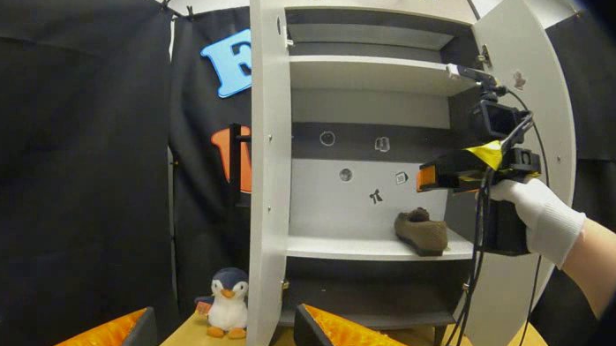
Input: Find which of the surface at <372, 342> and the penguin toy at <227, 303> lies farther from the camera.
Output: The penguin toy at <227, 303>, I'd say.
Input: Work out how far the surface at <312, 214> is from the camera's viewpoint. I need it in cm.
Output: I'd estimate 84.7 centimetres.
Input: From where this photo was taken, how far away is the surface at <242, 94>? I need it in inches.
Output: It's 43.5 inches away.
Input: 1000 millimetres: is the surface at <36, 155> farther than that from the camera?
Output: Nope
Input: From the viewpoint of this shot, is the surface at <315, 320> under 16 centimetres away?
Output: Yep
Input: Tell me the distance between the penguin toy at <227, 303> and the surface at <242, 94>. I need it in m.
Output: I get 0.896 metres.
